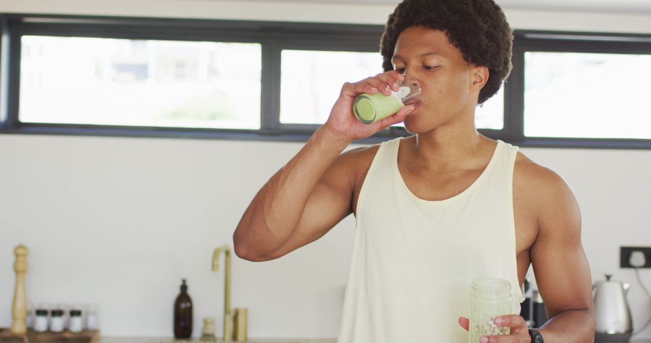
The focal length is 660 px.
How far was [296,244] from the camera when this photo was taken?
4.33ft

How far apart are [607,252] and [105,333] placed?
2.16 m

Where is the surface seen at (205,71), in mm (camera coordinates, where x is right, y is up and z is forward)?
(-521, 437, 2893)

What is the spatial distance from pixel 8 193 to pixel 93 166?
0.36 m

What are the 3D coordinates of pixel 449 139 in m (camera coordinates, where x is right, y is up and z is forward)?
(0.24, 0.06, 1.29)

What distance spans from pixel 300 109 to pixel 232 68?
13.7 inches

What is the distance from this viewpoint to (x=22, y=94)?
2.89 m

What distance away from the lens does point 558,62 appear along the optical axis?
9.83 feet

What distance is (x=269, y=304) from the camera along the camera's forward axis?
2.78 meters

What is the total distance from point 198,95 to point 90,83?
47 cm

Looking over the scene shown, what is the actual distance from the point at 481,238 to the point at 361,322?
269 mm

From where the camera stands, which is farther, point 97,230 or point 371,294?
point 97,230

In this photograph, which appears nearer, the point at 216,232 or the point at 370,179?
the point at 370,179

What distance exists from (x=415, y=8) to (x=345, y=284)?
1676 millimetres

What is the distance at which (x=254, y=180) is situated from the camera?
2.79 meters

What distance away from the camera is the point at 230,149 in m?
2.79

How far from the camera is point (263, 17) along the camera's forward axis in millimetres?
2770

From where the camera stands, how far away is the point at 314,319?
2791 millimetres

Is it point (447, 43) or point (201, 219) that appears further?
point (201, 219)

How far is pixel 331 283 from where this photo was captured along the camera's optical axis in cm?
279

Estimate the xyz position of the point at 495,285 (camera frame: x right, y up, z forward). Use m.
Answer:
(0.25, -0.17, 0.99)
